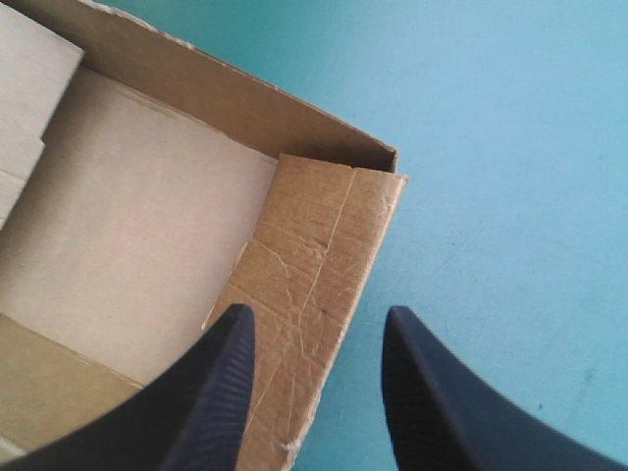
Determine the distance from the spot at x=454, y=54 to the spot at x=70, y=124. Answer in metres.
The segment joining the spot at x=454, y=54 and the spot at x=70, y=124 has a length of 0.268 metres.
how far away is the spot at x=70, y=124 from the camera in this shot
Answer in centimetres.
The spot at x=70, y=124 lies at roughly 32.9 centimetres from the camera.
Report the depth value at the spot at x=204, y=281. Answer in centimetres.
The depth of the spot at x=204, y=281 is 31.8 centimetres.
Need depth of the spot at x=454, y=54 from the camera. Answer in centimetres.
From where the picture was taken, the spot at x=454, y=54 is about 34.2 centimetres away.
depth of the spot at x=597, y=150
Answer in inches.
Measured from the camera, the spot at x=597, y=150 is 13.2 inches away.
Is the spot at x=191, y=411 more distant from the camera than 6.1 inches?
No
